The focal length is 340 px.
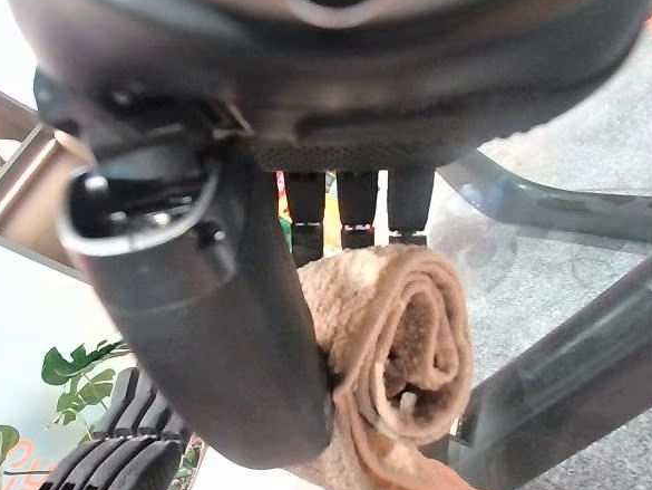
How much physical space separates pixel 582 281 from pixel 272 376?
0.69m

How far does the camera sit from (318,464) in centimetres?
9.0

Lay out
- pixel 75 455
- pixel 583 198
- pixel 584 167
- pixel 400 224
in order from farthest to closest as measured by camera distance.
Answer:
1. pixel 584 167
2. pixel 583 198
3. pixel 75 455
4. pixel 400 224

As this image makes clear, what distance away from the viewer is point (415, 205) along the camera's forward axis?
4.63 inches

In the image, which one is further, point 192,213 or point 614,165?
point 614,165

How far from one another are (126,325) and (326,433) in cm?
5.5

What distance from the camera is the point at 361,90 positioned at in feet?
0.18

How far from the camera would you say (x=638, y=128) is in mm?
658

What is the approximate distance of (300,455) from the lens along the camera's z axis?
87mm

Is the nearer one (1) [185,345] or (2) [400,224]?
(1) [185,345]

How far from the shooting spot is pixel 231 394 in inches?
2.93

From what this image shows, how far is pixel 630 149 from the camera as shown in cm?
64.9

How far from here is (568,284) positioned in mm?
608

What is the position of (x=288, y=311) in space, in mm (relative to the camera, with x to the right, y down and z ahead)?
(-8, 15, 75)

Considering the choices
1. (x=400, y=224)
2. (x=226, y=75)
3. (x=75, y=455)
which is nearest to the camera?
(x=226, y=75)

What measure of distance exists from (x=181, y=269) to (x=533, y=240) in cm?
80.3

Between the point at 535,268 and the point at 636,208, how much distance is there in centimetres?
20.9

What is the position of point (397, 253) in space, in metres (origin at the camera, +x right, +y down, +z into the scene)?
(0.018, 0.002, 0.086)

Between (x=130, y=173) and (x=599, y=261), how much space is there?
734mm

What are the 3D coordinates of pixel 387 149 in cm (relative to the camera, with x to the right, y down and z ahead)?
(1.2, -1.9, 6.7)

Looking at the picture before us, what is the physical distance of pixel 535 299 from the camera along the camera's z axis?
0.64 meters

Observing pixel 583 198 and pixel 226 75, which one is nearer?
pixel 226 75

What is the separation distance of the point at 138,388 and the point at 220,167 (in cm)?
20.8
